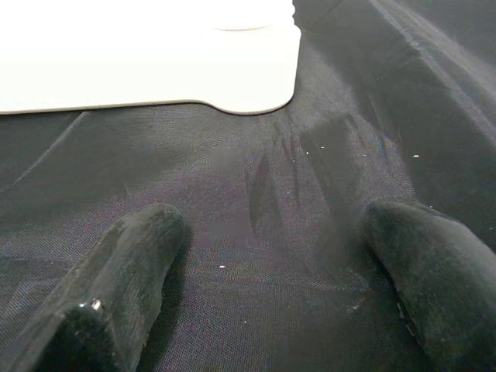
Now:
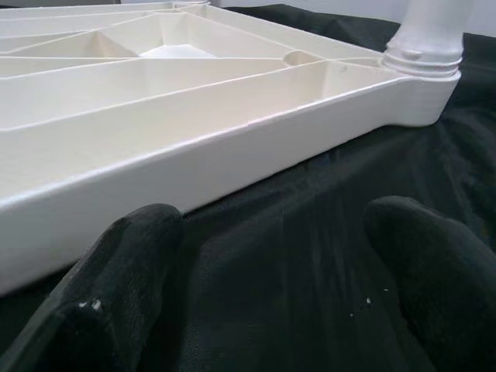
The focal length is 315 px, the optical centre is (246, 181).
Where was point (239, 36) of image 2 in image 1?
out of view
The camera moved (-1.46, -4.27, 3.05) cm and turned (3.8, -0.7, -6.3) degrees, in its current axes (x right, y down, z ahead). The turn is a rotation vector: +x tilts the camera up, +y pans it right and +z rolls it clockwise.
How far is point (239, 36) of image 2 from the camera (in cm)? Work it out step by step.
Match in image 1: out of view, so can't triangulate
Depth: about 28.9 cm
